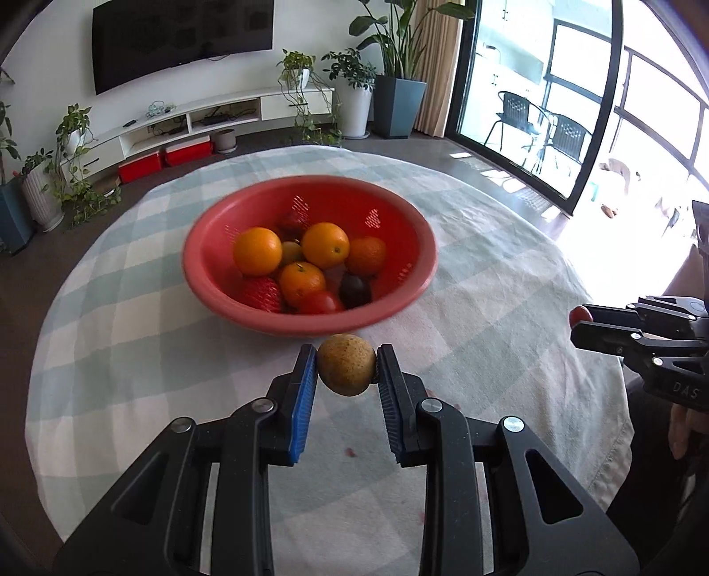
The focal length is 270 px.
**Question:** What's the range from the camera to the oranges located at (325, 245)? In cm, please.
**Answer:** Approximately 20.7 centimeters

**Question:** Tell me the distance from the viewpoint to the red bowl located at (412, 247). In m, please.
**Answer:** Approximately 0.212 meters

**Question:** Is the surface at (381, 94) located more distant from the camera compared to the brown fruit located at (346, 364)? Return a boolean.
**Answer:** True

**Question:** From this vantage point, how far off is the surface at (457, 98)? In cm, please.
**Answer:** Approximately 199.9 centimeters

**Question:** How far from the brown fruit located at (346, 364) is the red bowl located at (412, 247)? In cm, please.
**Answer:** Approximately 13.2 centimeters

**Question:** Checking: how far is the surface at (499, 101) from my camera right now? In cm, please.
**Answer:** Approximately 180.4 centimeters

